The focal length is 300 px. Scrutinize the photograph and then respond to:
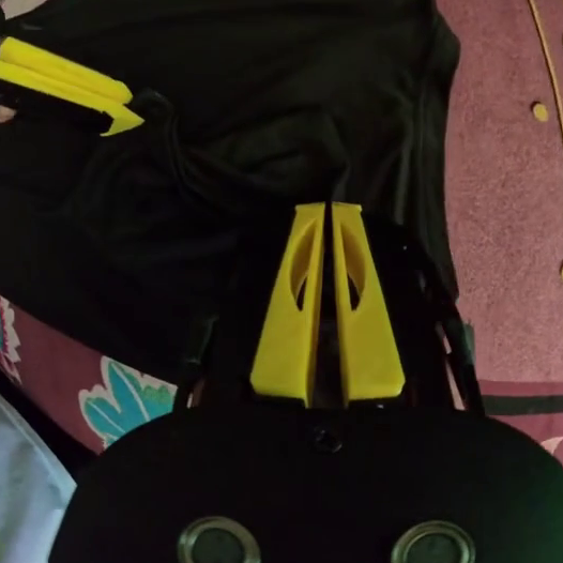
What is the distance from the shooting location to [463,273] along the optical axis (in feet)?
0.50

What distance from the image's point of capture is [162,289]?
7.73 inches

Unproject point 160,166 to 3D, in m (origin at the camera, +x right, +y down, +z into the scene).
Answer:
(-0.085, -0.074, 0.187)

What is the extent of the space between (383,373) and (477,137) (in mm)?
158

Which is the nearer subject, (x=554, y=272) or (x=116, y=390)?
(x=554, y=272)

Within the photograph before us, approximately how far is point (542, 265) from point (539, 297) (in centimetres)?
1.9

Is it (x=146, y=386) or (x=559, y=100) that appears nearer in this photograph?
(x=559, y=100)

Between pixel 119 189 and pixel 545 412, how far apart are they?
0.34m

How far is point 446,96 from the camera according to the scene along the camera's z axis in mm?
137

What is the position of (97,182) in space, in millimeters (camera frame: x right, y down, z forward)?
(-147, -69, 205)

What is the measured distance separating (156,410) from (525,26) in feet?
1.33

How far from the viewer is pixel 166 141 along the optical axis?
0.18m

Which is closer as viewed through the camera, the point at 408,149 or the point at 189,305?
the point at 408,149

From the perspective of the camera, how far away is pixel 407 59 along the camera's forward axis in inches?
5.37

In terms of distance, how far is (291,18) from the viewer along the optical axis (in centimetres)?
15.2

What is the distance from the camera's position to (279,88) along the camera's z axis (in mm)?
160

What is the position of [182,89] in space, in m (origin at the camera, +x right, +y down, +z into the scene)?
(-0.076, -0.131, 0.179)

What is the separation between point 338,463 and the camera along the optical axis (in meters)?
0.05

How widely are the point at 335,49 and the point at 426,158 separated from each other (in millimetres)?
92

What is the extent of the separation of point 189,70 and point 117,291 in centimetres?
17.0

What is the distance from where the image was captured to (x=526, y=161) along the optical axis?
0.13 meters
